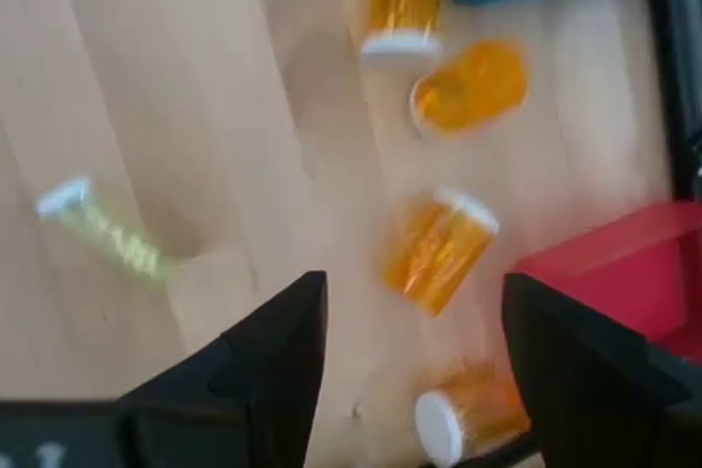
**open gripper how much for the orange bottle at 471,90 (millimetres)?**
38 millimetres

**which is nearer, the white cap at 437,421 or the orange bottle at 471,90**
The orange bottle

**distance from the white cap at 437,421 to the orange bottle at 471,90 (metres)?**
0.210 metres

